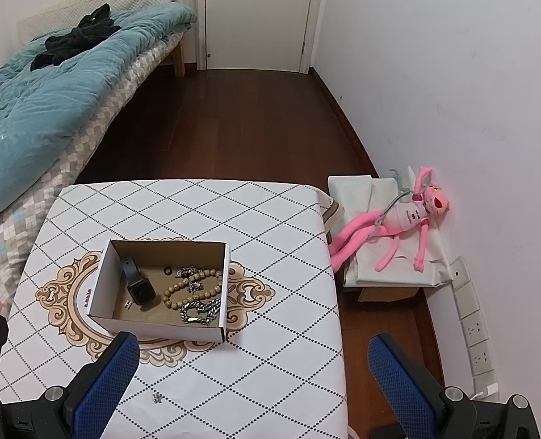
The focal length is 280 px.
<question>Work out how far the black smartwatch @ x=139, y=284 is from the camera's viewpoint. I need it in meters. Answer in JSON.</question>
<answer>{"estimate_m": 0.332}</answer>
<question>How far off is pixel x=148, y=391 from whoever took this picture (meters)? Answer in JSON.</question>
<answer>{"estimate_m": 0.283}</answer>
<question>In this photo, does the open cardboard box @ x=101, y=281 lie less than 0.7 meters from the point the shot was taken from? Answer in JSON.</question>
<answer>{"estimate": true}</answer>
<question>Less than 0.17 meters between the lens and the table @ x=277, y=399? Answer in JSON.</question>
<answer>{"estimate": false}</answer>
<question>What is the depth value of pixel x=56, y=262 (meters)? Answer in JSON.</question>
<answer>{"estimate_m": 0.379}</answer>
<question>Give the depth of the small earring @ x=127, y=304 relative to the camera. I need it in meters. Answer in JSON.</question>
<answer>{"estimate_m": 0.354}</answer>
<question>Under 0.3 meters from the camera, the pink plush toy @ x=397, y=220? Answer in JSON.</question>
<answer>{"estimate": false}</answer>
